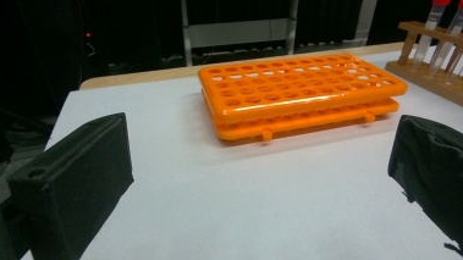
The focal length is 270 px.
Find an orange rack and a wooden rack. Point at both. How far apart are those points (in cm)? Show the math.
Orange rack: at (273, 97), depth: about 30.2 cm
Wooden rack: at (452, 92), depth: about 38.4 cm
Offset across the image: about 27.5 cm
Depth offset = 38.4 - 30.2 = 8.2 cm
Distance = sqrt(offset across the image^2 + depth offset^2) = sqrt(27.5^2 + 8.2^2) = 28.7 cm
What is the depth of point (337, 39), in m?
2.598
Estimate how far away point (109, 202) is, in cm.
7.7
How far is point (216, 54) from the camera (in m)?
2.300
